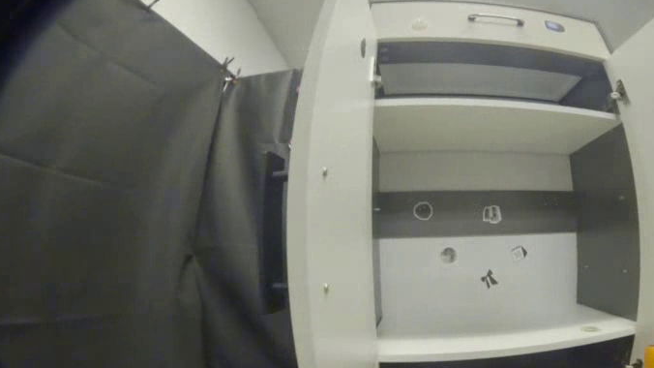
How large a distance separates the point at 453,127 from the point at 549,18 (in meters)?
0.421

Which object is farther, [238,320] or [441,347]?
[238,320]

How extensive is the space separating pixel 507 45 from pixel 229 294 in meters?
0.976

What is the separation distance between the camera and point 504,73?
60.4 cm

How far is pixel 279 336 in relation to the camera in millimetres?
728

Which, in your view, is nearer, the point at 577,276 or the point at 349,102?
the point at 349,102

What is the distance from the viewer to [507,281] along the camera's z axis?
558 millimetres

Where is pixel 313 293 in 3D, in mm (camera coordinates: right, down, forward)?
(-12, 83, 200)

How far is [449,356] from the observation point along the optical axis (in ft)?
1.147

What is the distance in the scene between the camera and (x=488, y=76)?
2.073 feet

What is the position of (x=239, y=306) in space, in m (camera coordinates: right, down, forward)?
(-0.267, 0.362, 0.782)

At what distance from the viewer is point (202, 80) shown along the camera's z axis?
1077mm

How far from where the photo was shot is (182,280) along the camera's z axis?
80.9cm

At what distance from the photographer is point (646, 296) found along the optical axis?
256 millimetres

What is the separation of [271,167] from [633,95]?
0.609 m

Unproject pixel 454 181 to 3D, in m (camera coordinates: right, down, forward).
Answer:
(0.281, -0.011, 0.648)

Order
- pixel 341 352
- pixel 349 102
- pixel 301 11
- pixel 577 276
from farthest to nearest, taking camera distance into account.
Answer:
pixel 301 11
pixel 577 276
pixel 349 102
pixel 341 352

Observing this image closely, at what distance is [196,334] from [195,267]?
0.219 metres

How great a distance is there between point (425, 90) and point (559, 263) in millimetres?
592

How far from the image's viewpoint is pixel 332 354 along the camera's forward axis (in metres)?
0.210

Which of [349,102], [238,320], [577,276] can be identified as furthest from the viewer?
[238,320]

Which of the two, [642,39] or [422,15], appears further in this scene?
[422,15]

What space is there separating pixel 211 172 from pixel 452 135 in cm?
70.0
